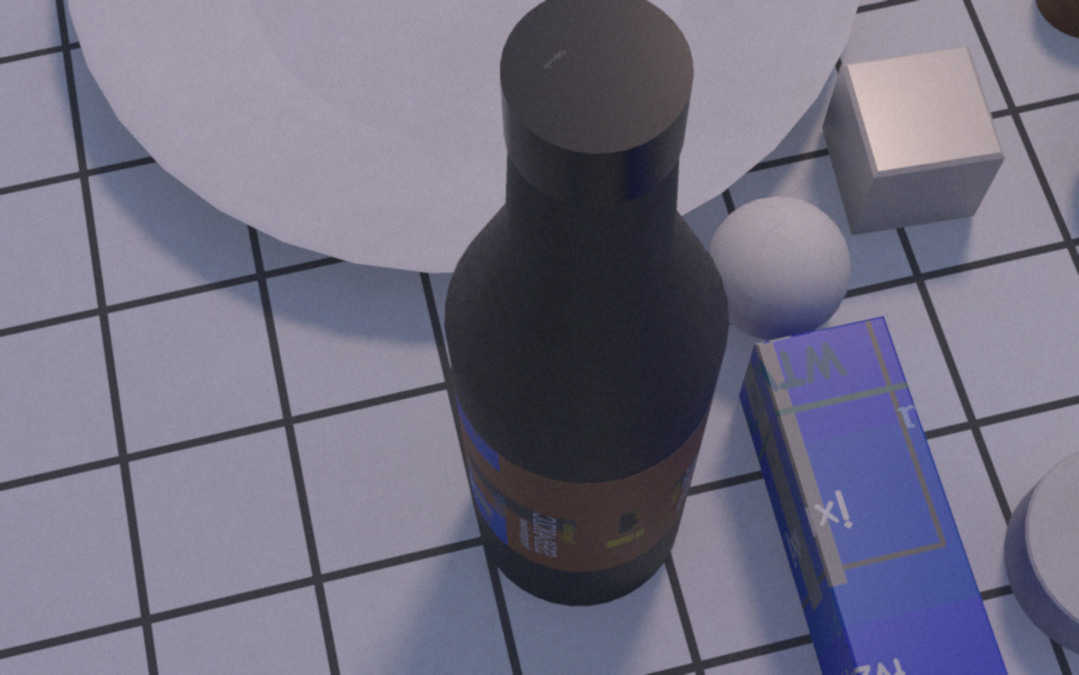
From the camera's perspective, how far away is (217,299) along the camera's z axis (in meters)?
0.47

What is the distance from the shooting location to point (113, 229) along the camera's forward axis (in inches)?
19.12

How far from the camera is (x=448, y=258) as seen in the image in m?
0.46

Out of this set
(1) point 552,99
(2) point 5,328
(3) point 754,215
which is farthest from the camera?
(2) point 5,328

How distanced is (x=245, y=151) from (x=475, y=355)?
19.9 cm

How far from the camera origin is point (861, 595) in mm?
394

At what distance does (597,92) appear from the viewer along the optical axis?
234 mm

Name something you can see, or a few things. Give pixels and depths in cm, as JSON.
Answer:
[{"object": "ball", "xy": [781, 267], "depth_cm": 43.2}]

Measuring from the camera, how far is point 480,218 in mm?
468

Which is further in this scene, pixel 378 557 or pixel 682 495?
pixel 378 557

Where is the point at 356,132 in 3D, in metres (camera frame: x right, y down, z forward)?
(-0.059, -0.066, 0.492)

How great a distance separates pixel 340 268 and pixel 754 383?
0.448 feet

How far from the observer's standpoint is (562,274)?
0.884 ft

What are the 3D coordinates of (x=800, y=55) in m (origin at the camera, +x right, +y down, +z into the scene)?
(0.083, -0.090, 0.484)

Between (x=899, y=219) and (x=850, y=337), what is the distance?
6.9 cm

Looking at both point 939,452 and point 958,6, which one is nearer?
point 939,452

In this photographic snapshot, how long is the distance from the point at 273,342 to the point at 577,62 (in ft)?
0.83

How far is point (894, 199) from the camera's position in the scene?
46.2 centimetres
